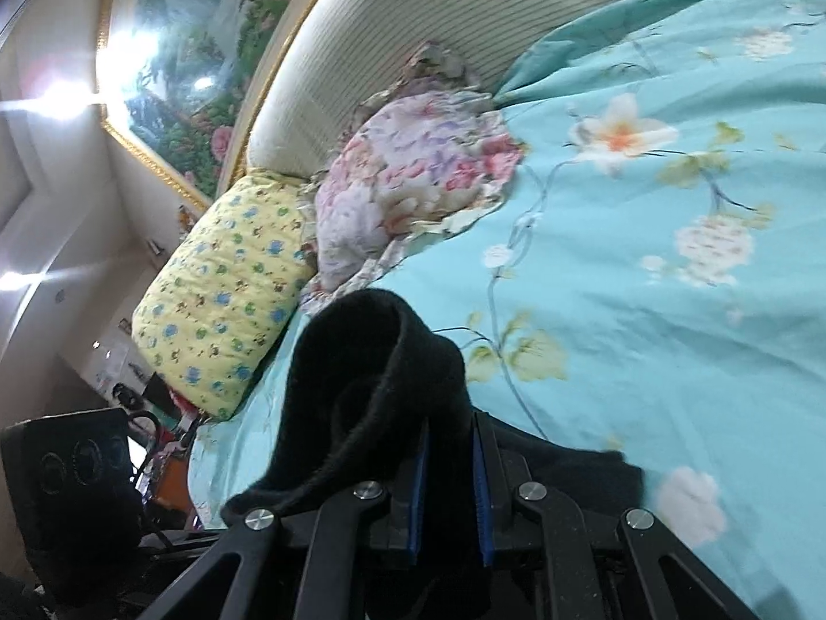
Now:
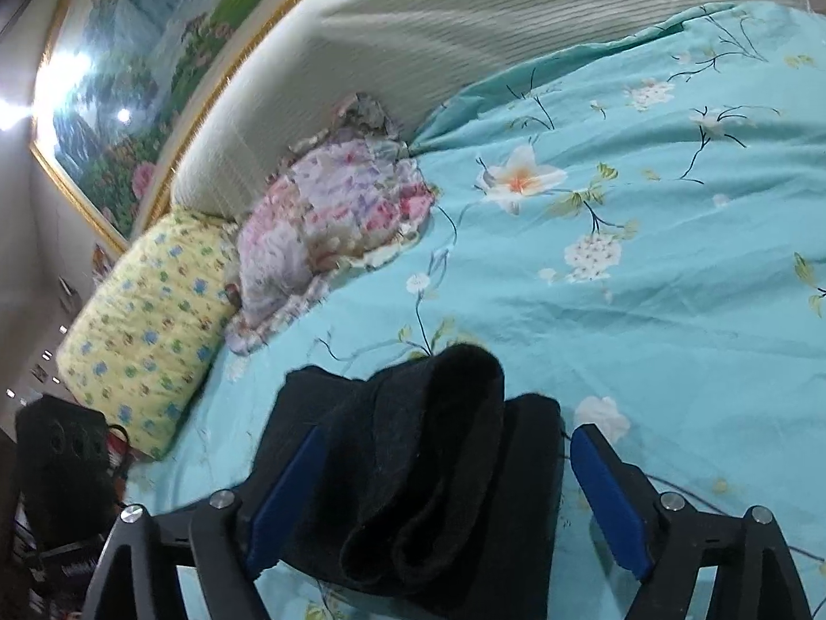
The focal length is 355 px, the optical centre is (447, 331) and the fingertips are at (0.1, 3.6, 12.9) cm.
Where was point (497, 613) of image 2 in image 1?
out of view
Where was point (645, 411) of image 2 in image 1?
[754, 512]
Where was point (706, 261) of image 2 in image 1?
out of view
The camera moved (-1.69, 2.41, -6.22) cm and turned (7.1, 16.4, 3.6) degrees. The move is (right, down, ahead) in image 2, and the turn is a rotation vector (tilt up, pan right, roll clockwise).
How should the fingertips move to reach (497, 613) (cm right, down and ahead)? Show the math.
Same point in image 1: out of view, so can't triangulate
Depth: about 11.6 cm
Right of the camera: about 2.2 cm
Down from the camera: about 12.2 cm
From the fingertips = (right, down, depth) - fingertips = (2.2, 12.2, 11.6) - (0.1, 3.6, 12.9) = (2.1, 8.6, -1.3) cm
Between the fingers? no
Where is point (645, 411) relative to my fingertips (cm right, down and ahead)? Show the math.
Same point in image 1: (754, 512)
Lens distortion: too large to triangulate
Depth: about 15.2 cm
Right of the camera: about 9.8 cm
Down from the camera: about 3.9 cm
From the fingertips = (right, down, depth) - fingertips = (9.8, 3.9, 15.2) - (0.1, 3.6, 12.9) = (9.7, 0.3, 2.3) cm
Between the fingers? no
